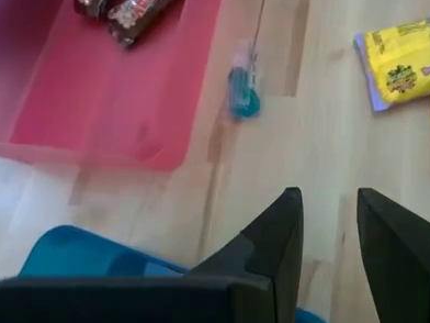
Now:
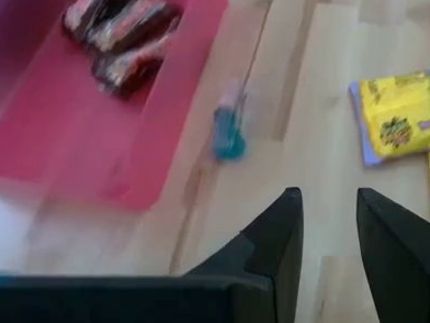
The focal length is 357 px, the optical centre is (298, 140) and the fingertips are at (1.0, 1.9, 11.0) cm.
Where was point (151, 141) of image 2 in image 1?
[175, 103]
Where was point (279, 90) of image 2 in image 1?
[287, 48]
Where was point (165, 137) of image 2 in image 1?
[186, 100]
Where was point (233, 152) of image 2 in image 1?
[250, 109]
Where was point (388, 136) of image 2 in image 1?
[394, 83]
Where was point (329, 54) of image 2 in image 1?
[333, 9]
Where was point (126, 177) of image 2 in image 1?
[154, 139]
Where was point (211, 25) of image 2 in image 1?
out of view
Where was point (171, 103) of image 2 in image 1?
[188, 68]
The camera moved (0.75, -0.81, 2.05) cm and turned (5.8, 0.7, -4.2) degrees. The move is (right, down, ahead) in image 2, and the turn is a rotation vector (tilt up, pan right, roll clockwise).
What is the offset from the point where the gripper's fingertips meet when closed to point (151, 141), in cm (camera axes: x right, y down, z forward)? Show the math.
Match in image 1: (175, 103)
Lens distortion: small
With the camera's turn undone = (175, 103) rotated by (-5.8, -0.7, 4.2) degrees = (173, 130)
Shift in x = 173 − 151 = 22 px
Pixels from centre = 173 − 298 = -125 px
Depth = (focal length × move right − pixels from centre × move ahead) ÷ shift = (357 × 0.75 − (-125) × 2.05) ÷ 22 = (267.75 − (-256.25)) ÷ 22 = 524 ÷ 22 = 23.8 cm
Right of the camera = (x − centre x) × depth ÷ focal length = (151 − 298) × 23.8 ÷ 357 = -9.8 cm
Down from the camera = (y − centre y) × depth ÷ focal length = (141 − 140) × 23.8 ÷ 357 = 0.1 cm
From the fingertips = (right, down, depth) − fingertips = (-9.8, 0.1, 23.8) − (1.0, 1.9, 11.0) = (-10.8, -1.8, 12.8) cm
If I closed now, would that point be between the fingertips? no
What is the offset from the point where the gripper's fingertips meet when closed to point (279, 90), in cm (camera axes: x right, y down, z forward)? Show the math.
Match in image 1: (287, 48)
Lens distortion: small
With the camera's turn undone = (287, 48) rotated by (-5.8, -0.7, 4.2) degrees = (288, 85)
Shift in x = 288 − 279 = 9 px, too small to triangulate
Estimated depth ≈ 30.5 cm
Right of the camera = (x − centre x) × depth ÷ focal length = (279 − 298) × 30.5 ÷ 357 = -1.6 cm
Down from the camera = (y − centre y) × depth ÷ focal length = (90 − 140) × 30.5 ÷ 357 = -4.3 cm
From the fingertips = (right, down, depth) − fingertips = (-1.6, -4.3, 30.5) − (1.0, 1.9, 11.0) = (-2.6, -6.2, 19.5) cm
If I closed now, would that point be between the fingertips? no
